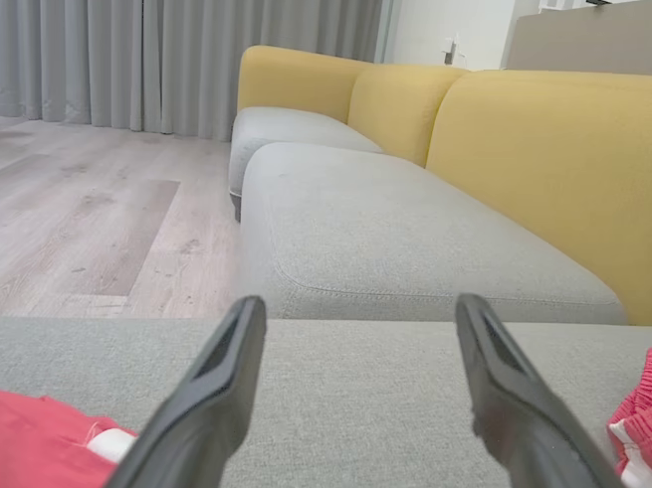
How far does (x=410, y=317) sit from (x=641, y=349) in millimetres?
264

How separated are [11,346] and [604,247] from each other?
2.810 feet

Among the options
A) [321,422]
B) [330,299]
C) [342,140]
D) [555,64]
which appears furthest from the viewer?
[342,140]

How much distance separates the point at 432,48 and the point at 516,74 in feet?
4.261

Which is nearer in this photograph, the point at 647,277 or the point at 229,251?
the point at 647,277

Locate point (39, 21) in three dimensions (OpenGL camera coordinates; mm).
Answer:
(-1775, 1384, -3150)

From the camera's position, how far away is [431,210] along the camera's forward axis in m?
0.905

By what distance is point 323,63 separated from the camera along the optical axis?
8.871 feet

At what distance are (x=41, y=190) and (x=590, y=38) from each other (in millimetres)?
1952

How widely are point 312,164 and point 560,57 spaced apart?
0.910 m

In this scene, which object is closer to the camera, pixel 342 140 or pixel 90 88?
pixel 342 140

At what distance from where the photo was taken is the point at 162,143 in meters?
3.075

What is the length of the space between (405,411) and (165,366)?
6.41 inches

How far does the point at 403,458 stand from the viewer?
0.268 metres

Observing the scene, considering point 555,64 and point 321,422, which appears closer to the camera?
point 321,422

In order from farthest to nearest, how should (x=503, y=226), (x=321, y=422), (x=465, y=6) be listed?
(x=465, y=6)
(x=503, y=226)
(x=321, y=422)

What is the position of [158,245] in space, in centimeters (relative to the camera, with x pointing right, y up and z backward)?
(-50.9, -0.8, -152.2)

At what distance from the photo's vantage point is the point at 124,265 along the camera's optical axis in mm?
1367

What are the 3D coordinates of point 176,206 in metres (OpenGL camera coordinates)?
(-0.577, 0.145, -1.940)

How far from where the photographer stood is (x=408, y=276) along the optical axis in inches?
25.27

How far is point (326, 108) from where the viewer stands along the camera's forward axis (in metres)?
2.738

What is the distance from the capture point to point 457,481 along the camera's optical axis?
0.840 feet

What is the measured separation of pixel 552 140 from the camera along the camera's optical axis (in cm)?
100.8
